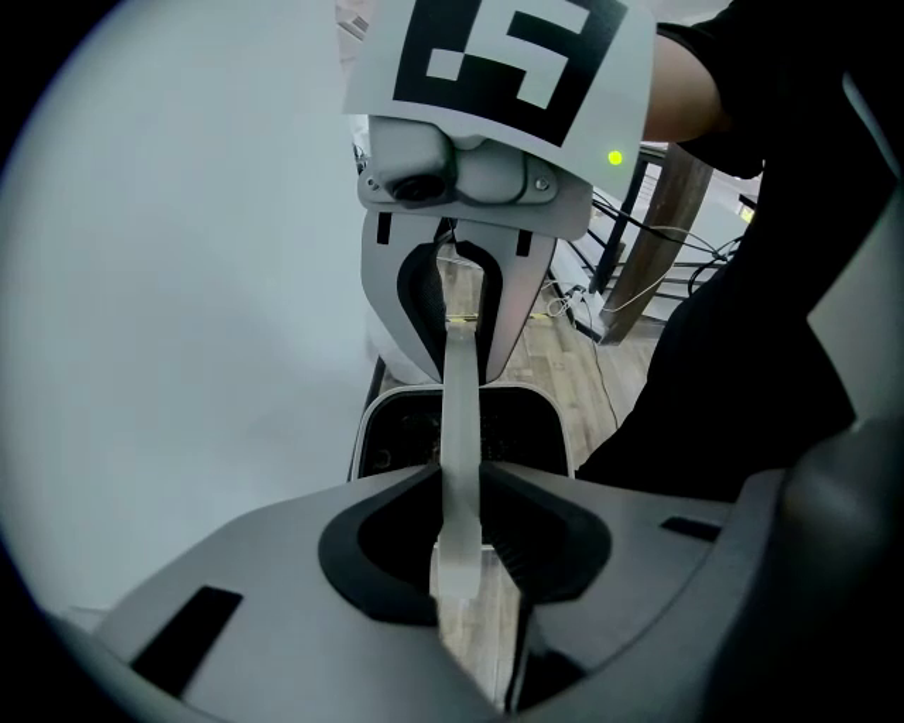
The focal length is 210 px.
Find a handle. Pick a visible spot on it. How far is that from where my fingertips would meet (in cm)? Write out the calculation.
Where the fingertips would meet: at (469, 458), depth: about 11.0 cm
Handle: at (462, 411), depth: about 11.7 cm
Forward = object depth - fingertip depth = 11.7 - 11.0 = 0.7 cm
Right of the fingertips: about -0.3 cm
Down from the fingertips: about -2.5 cm
Total distance = sqrt(forward^2 + right^2 + down^2) = sqrt(0.7^2 + (-0.3)^2 + (-2.5)^2) = 2.6 cm
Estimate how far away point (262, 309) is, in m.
0.364
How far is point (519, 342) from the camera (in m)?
1.183
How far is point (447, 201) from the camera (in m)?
0.073
